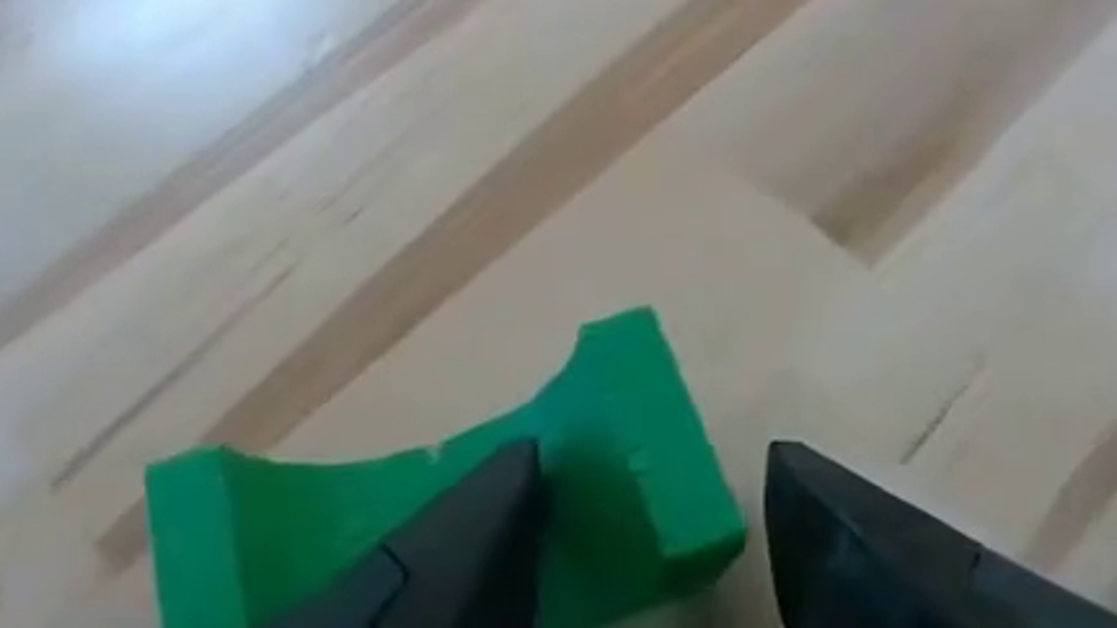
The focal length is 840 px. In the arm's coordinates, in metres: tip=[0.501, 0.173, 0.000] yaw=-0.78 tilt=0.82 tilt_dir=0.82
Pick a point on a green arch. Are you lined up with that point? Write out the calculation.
Green arch: at (321, 533)
Spot straight below the gripper: (662, 484)
Gap right in the image ≈ -0.041 m
Gap up in the image ≈ -0.008 m
Image right, in the arm's axes = (cos(yaw), sin(yaw)) = (cos(-0.78), sin(-0.78)) = (0.711, -0.703)
Image up, in the arm's axes = (-sin(yaw), cos(yaw)) = (0.703, 0.711)
Move = gap right * image right + gap up * image up = -0.041 * (0.711, -0.703) + (-0.008) * (0.703, 0.711) = (-0.035, 0.023) m
New position = tip + move = (0.501, 0.173) + (-0.035, 0.023) = (0.466, 0.196) m
Distance to move = sqrt((-0.035)^2 + 0.023^2) = 0.042 m
Lined up (within 0.02 m)? 0.042 >= 0.02, so no
